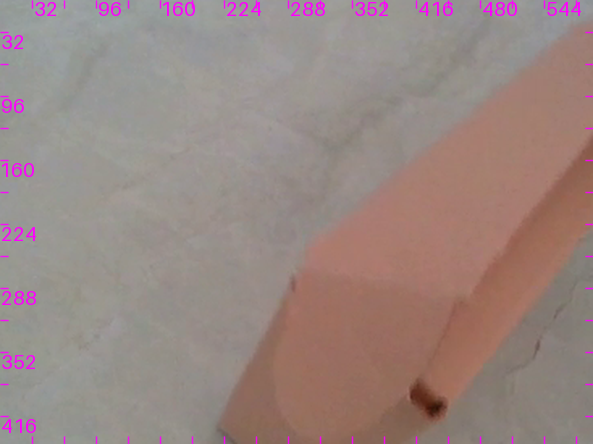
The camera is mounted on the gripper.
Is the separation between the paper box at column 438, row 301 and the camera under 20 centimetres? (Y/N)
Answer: Y.
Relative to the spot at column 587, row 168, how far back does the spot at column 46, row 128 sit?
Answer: 8.3 centimetres.
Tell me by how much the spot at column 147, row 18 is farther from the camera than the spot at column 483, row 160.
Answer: 15.3 centimetres.
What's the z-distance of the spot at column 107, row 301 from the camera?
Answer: 22.6 centimetres.
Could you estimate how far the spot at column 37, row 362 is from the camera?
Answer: 20.8 centimetres.
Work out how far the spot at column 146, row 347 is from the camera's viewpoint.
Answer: 21.9 centimetres.
